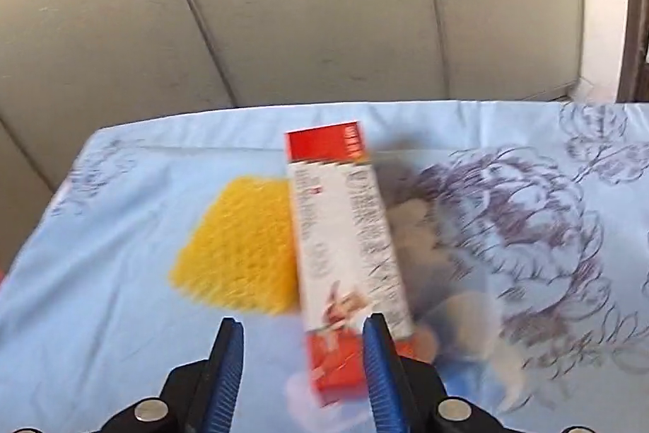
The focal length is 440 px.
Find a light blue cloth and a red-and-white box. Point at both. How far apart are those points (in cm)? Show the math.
Light blue cloth: pixel (623, 255), depth ≈ 16.4 cm
Red-and-white box: pixel (344, 249), depth ≈ 17.9 cm
Difference across the image ≈ 13.4 cm
Depth difference = 17.9 − 16.4 = 1.5 cm
Distance = √(difference across the image² + depth difference²) = √(13.4² + 1.5²) = 13.5 cm
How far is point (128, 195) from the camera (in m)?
0.288
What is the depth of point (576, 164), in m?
0.194
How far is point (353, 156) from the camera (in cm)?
21.1
